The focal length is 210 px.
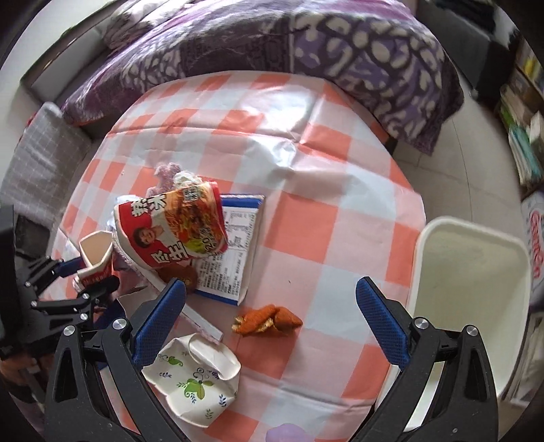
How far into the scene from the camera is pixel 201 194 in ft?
0.447

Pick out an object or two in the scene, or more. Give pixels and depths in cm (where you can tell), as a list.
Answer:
- white bin [473, 292]
- flowered paper cup [194, 381]: 12.8 cm
- orange scrap [269, 321]: 14.8 cm

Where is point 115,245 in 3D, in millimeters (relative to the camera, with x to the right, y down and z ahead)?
(-150, 22, 159)

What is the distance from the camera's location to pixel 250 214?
0.176 meters

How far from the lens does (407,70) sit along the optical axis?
0.702ft

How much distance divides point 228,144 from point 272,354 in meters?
0.219

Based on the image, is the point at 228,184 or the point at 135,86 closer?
the point at 228,184

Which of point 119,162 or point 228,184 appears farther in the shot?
point 119,162

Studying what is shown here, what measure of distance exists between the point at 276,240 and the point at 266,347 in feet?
0.312

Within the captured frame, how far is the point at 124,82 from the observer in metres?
0.421

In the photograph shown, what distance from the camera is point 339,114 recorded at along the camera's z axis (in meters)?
0.243

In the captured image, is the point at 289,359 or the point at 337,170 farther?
the point at 337,170

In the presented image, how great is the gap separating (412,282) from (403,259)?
0.078 ft

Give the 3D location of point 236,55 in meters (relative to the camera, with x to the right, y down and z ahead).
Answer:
(-0.070, -0.325, 0.309)

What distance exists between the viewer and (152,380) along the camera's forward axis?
0.122 meters

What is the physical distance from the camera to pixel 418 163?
47.2 centimetres

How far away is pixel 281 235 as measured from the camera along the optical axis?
0.186 metres

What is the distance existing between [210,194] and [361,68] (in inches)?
12.78
